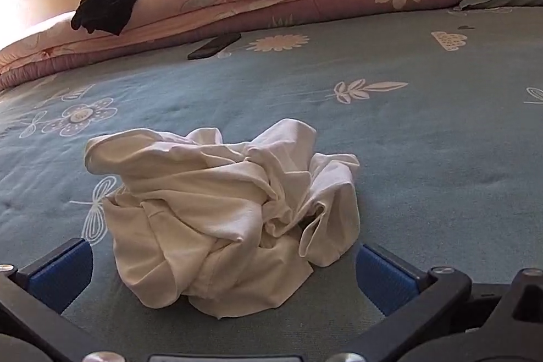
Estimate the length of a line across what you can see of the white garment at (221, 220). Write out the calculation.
Real size: about 20.5 cm
Edges: (108, 228), (358, 211)
Size in the image = sqrt((358 - 108)^2 + (228 - 211)^2) = 251 px
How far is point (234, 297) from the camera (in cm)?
28.0
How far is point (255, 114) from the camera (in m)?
0.61
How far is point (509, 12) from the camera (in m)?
0.80
